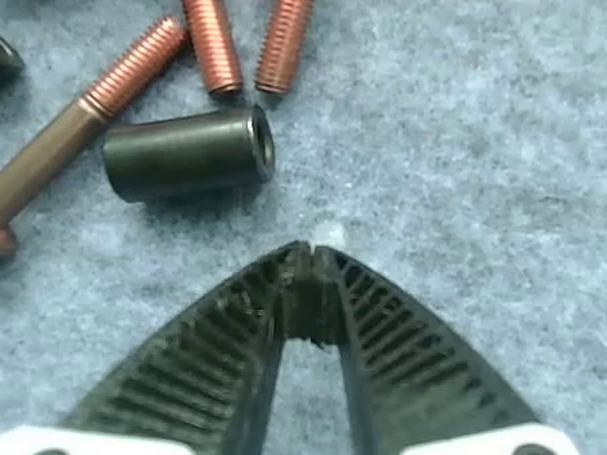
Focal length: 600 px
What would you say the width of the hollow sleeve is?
0.017m
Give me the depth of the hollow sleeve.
0.131m
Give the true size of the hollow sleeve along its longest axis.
0.037m
